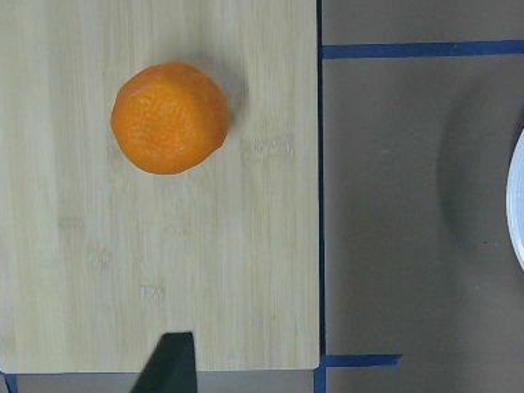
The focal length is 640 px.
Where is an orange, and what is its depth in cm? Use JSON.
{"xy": [168, 116], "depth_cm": 38.8}
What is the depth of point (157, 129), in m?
0.39
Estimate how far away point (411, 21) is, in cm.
45.5
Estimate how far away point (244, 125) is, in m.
0.46
